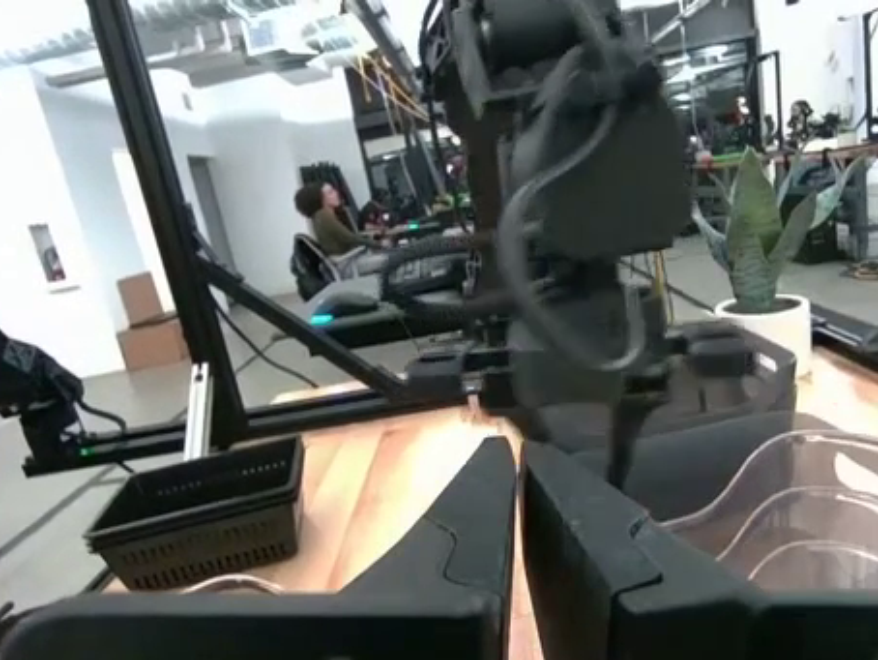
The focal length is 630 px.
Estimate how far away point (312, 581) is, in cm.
46.1
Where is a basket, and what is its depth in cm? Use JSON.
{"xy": [198, 521], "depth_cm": 47.4}
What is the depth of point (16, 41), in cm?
414.1
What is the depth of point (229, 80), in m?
4.551
